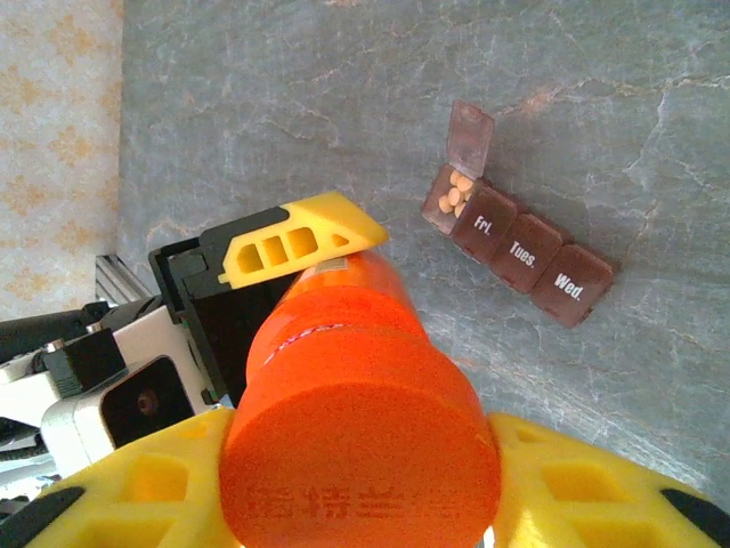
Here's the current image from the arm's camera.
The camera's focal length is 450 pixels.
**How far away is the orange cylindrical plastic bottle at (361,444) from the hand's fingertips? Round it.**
1 inch

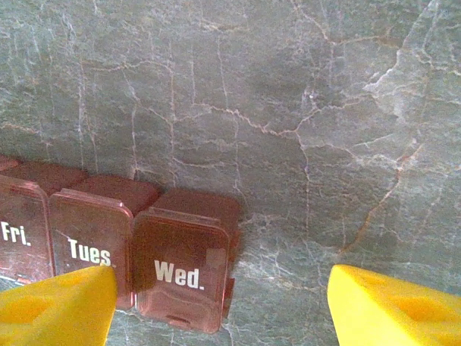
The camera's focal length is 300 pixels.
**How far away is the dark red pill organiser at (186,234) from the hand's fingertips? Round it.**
1 inch

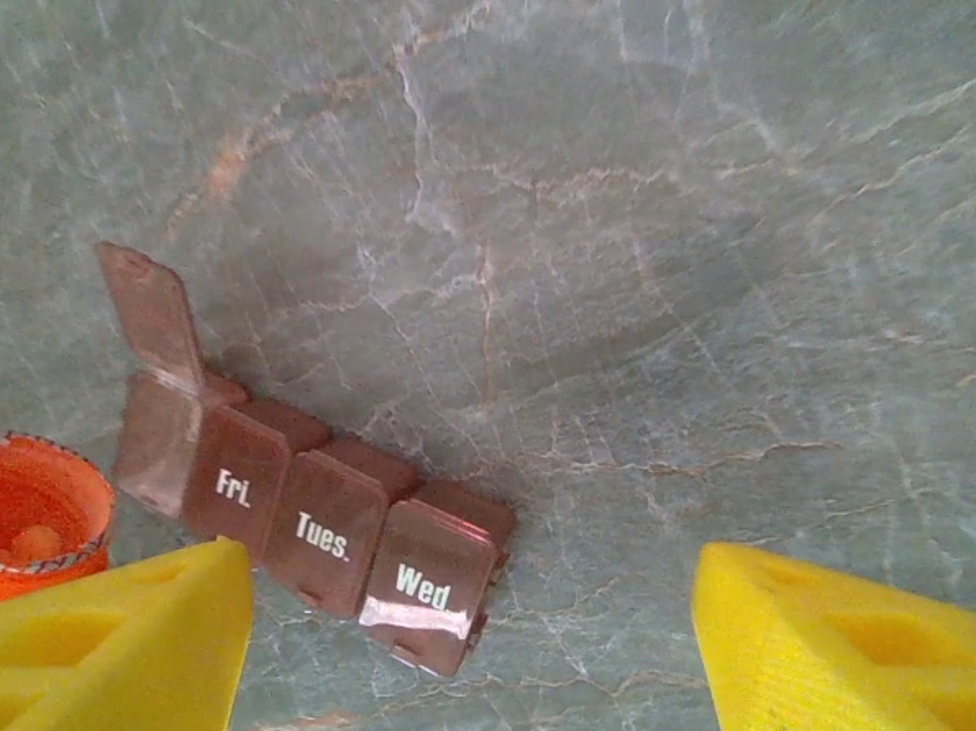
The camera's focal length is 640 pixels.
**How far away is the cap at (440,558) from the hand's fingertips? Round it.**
2 inches

